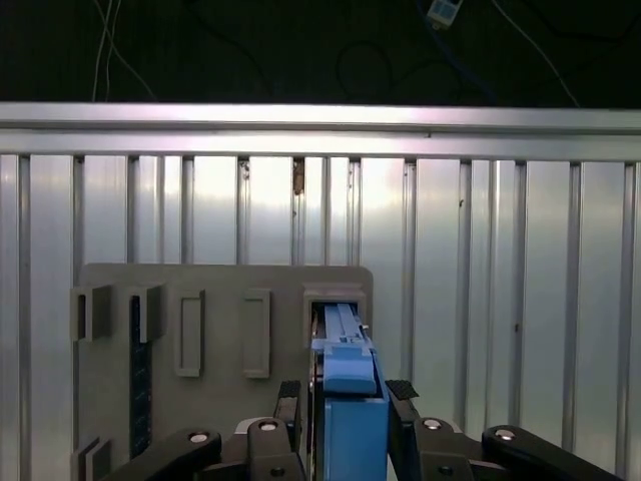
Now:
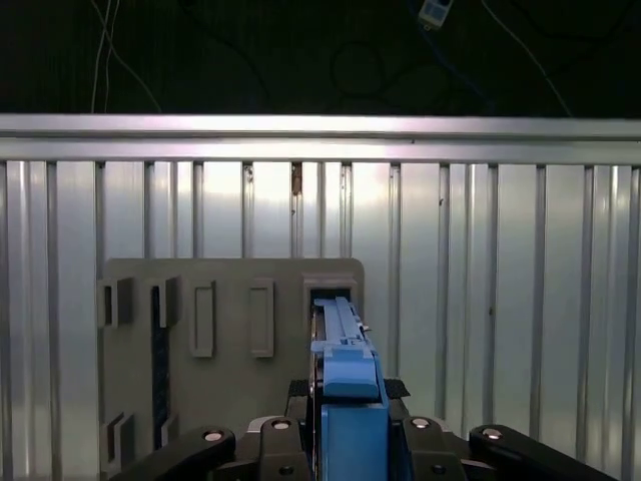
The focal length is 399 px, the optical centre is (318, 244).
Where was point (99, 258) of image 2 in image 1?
[76, 263]
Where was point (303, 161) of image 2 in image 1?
[307, 156]
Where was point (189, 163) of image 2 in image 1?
[178, 158]
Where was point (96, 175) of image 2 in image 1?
[74, 171]
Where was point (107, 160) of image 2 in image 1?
[86, 154]
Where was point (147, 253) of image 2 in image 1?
[130, 258]
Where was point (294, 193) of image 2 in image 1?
[296, 193]
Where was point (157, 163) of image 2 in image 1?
[142, 158]
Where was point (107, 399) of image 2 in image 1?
[82, 423]
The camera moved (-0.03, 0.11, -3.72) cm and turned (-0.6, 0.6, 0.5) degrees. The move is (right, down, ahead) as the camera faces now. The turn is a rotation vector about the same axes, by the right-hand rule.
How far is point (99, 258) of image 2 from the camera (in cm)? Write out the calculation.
Same point in image 1: (76, 263)
Lens distortion: small
With the camera's turn undone = (76, 263) rotated by (0.6, -0.6, -0.5) degrees = (71, 261)
Parallax in x = 71 - 99 = -28 px
Pixels from centre = 71 - 318 = -247 px
Depth = (focal length · move right - pixels from centre · move ahead) / parallax = (399 · (-0.03) - (-247) · (-3.72)) / (-28) = (-11.97 - 918.84) / (-28) = -930.81 / (-28) = 33.2 cm
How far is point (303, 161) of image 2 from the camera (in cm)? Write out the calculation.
Same point in image 1: (307, 156)
Lens distortion: small
With the camera's turn undone = (307, 156) rotated by (0.6, -0.6, -0.5) degrees = (302, 152)
Parallax in y = 152 - 161 = -9 px, too small to triangulate
Depth by eye ≈ 32.2 cm
